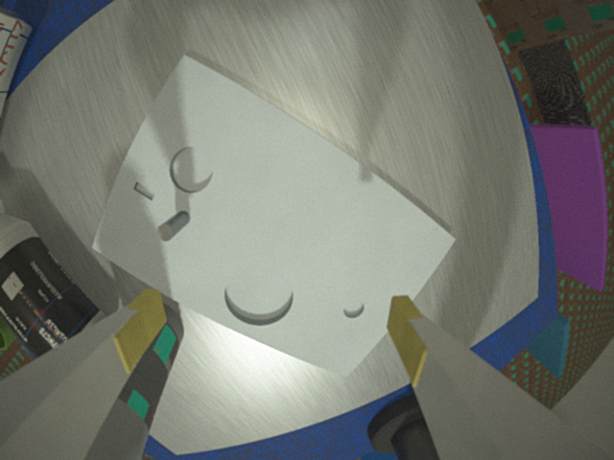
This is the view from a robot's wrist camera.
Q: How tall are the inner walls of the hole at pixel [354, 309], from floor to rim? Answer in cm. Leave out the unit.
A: 0.4
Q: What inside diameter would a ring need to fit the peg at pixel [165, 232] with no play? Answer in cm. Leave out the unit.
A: 0.8
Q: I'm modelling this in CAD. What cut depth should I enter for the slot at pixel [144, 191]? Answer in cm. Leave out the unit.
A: 0.4
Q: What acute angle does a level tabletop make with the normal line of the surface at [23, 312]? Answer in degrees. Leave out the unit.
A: 61
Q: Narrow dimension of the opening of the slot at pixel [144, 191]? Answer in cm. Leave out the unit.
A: 0.5
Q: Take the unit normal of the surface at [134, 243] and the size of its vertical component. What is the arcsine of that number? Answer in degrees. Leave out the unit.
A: 90
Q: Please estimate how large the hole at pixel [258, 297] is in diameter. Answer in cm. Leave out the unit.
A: 4.2
